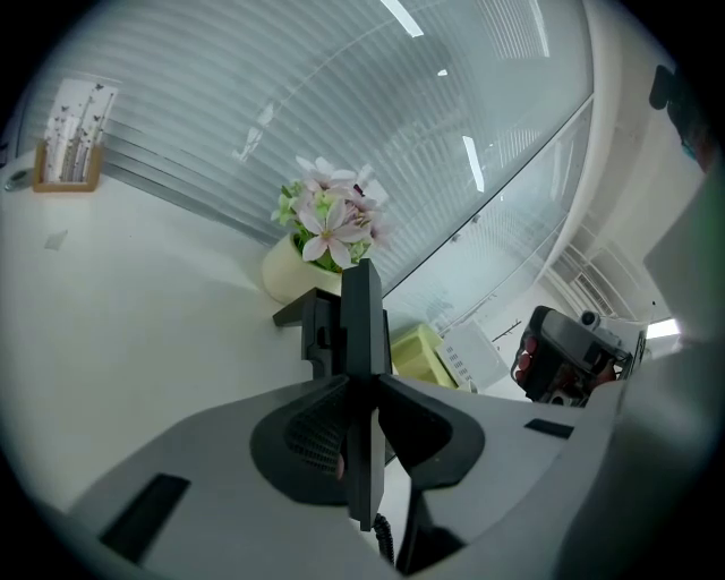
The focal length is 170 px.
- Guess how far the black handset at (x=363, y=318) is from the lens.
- 10.7 cm
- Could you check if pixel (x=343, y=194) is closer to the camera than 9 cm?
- no
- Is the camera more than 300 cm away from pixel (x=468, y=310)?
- no
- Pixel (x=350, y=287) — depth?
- 11.5 cm
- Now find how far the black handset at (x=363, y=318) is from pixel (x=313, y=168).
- 16.2 cm
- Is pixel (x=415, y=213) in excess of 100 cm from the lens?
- no
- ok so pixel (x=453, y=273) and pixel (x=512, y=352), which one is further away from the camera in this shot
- pixel (x=512, y=352)
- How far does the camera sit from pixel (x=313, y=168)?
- 15.3 cm
